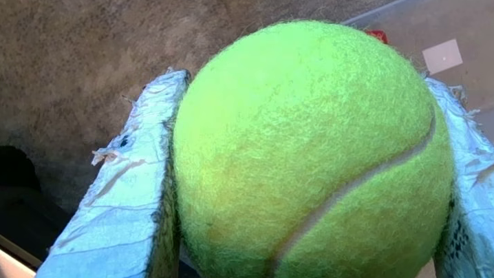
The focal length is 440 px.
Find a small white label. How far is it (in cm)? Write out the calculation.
Location: (442, 55)
Edge pixels: (425, 63), (458, 50)
Size in the image = √((458 - 425)² + (63 - 50)²) = 35 px
Physical size ≈ 4.0 cm
Distance from the camera = focal length × physical size / size in the image = 440 × 4.0 / 35 = 50.3 cm
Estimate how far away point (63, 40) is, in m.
0.529
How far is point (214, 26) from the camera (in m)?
0.521
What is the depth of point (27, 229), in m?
0.347
